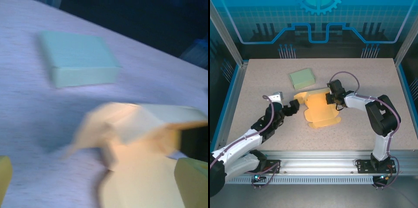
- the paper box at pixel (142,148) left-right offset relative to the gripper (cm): right: 9.5
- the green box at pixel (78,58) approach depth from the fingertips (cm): 26.4
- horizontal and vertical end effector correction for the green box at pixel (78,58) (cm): left: 3.0, then up: 0.2
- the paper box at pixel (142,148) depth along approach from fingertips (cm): 18.1
